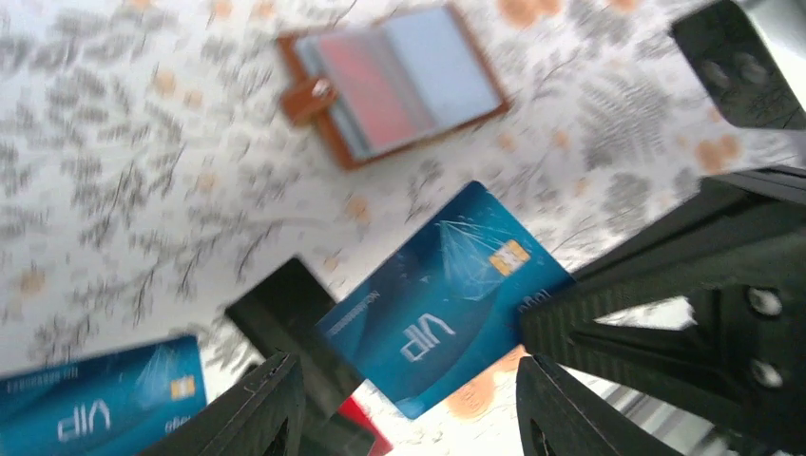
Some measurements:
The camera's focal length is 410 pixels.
**Which is physically smaller: the card holder at column 398, row 104, or the blue card at column 421, row 328?**
The blue card.

**Moving the card holder at column 398, row 104 toward the blue card at column 421, row 328: up or down, as seen in the picture?**
Down.

**Seen from the camera, does the blue card at column 421, row 328 have to move closer or farther to get over to the card holder at column 398, row 104?**
Farther.

